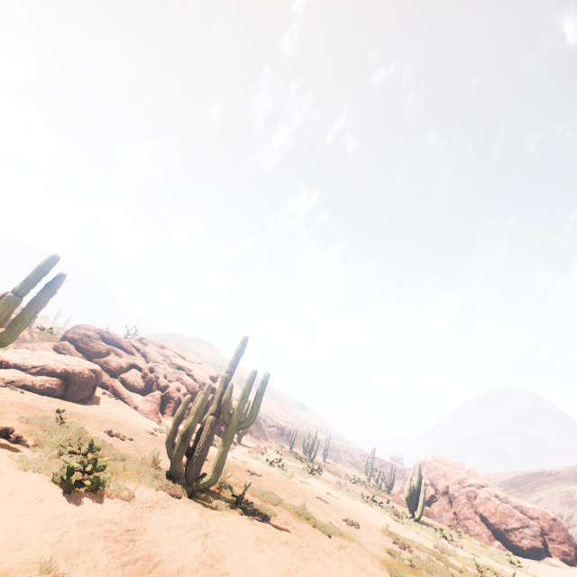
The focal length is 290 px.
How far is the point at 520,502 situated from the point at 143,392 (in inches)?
1062

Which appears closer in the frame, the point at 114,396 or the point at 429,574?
the point at 429,574

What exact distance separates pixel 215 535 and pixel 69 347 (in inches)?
650

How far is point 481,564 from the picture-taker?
10.7 meters

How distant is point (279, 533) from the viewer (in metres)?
6.19

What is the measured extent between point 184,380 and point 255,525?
535 inches

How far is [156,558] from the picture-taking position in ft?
11.6

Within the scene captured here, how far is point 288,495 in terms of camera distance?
1027 cm

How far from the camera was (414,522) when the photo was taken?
48.4 feet

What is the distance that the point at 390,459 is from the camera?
7244cm

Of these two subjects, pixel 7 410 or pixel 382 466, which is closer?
pixel 7 410

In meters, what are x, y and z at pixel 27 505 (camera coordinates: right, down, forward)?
(-3.25, 2.70, 3.60)

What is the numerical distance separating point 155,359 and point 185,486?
47.5ft

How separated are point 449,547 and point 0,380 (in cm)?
1793

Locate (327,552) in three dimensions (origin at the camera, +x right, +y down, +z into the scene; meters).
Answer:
(0.84, 5.63, 6.16)

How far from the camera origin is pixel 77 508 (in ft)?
13.1

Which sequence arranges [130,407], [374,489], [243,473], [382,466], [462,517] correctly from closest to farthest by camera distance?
1. [243,473]
2. [130,407]
3. [462,517]
4. [374,489]
5. [382,466]

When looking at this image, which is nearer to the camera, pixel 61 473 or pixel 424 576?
pixel 61 473

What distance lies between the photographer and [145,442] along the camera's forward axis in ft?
31.7

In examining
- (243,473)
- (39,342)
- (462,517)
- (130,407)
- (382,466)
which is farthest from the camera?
(382,466)

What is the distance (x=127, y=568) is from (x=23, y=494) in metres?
1.85

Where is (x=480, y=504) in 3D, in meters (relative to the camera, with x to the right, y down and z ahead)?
(14.02, 15.73, 21.02)

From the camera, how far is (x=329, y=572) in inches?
200
